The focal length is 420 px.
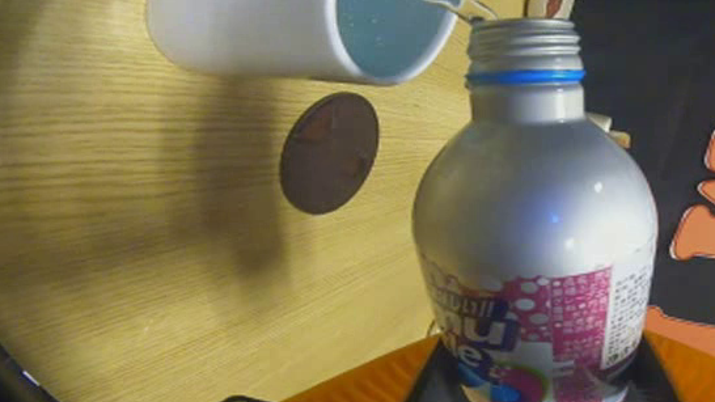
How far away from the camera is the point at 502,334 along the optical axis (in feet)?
0.324

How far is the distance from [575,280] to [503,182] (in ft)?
0.101

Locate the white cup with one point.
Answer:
(299,7)

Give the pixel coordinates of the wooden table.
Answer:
[76, 223]

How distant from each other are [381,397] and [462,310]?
36mm

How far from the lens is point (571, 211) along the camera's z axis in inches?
3.22

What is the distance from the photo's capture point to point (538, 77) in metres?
0.086

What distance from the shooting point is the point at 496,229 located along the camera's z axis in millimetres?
88

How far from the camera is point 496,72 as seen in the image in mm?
91

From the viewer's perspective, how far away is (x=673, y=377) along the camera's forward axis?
8.1 cm

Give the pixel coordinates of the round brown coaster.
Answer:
(329, 152)

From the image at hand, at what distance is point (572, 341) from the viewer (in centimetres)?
9.2

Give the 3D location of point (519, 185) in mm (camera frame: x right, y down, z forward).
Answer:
(35, -4, 86)

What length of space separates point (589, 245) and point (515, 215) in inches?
0.73

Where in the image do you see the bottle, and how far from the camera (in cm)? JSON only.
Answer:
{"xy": [534, 249], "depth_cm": 8.4}

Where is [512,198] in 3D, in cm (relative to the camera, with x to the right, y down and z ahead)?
(3.3, -0.1, 8.7)

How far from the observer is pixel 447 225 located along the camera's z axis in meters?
0.098
